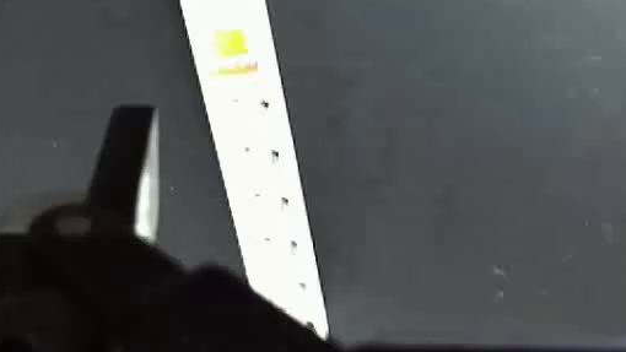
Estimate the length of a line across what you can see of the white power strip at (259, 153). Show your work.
True span ≈ 5.4 cm
Edge pixels: (219, 162), (293, 147)
Apparent span = sqrt((293 - 219)^2 + (162 - 147)^2) = 76 px
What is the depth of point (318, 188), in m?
0.679
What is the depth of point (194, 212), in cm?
69.9
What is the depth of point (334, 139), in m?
0.655
